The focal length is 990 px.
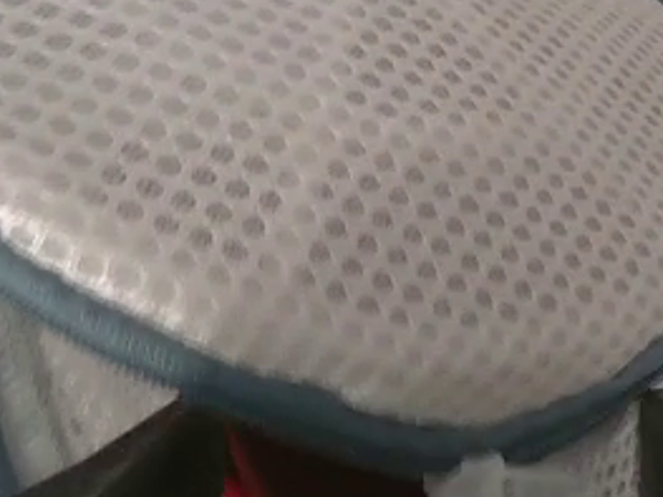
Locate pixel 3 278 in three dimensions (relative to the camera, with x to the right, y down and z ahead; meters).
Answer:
(-0.037, 0.004, 0.116)

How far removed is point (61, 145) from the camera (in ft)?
0.398

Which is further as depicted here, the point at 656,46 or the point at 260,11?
the point at 656,46

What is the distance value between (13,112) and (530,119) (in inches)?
2.99

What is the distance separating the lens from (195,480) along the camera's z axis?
0.129m

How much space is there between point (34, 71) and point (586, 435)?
0.091 meters

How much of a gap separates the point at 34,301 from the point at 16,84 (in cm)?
2.7

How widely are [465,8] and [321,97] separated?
4.1 cm

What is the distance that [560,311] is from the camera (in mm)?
136

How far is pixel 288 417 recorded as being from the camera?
0.120 meters

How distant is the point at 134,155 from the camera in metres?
0.125

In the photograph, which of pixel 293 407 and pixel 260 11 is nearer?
pixel 293 407

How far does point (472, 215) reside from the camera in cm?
13.8

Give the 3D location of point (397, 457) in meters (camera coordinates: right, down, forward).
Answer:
(0.009, 0.027, 0.126)

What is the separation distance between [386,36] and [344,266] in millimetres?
44

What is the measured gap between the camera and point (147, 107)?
0.422 feet

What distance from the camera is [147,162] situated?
12.4cm

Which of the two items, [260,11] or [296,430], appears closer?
[296,430]

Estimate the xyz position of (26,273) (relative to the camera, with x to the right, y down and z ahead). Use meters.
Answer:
(-0.034, 0.003, 0.115)

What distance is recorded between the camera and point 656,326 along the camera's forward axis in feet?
0.470

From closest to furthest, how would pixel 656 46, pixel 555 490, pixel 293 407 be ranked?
pixel 293 407 < pixel 555 490 < pixel 656 46

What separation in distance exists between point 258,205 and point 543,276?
0.042 meters

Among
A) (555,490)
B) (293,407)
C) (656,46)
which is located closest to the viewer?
(293,407)
